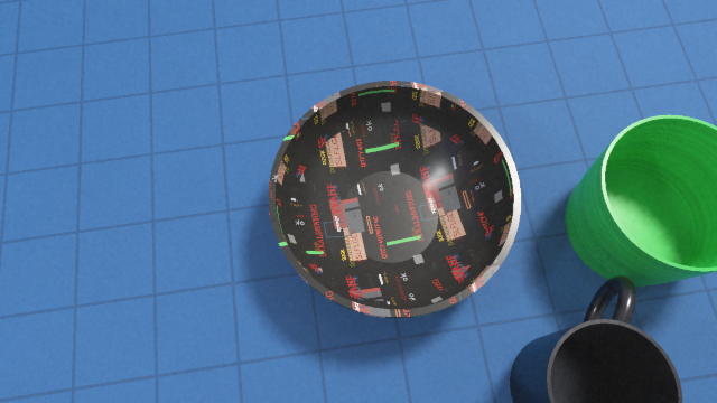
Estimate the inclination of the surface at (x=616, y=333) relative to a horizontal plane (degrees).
89
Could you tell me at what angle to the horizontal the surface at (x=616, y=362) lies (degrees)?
89
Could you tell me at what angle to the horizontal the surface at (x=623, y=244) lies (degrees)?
88
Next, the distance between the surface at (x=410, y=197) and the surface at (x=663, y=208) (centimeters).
18.7
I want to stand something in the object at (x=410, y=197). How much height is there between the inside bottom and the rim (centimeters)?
5.4
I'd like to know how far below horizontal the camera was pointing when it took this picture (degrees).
70
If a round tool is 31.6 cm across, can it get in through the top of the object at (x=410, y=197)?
No.
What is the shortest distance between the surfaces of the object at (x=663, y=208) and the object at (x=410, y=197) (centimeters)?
4.4
